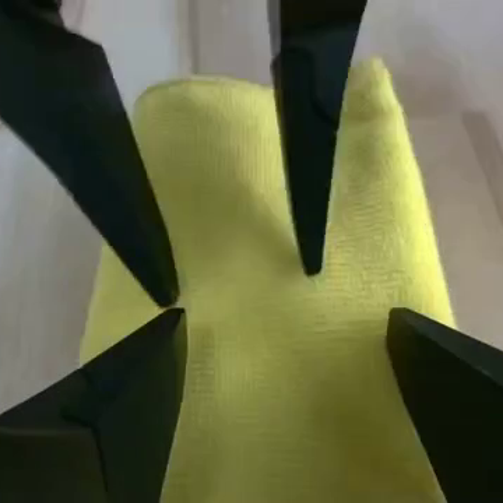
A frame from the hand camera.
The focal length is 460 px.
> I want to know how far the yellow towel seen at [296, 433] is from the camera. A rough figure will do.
0.11 m.
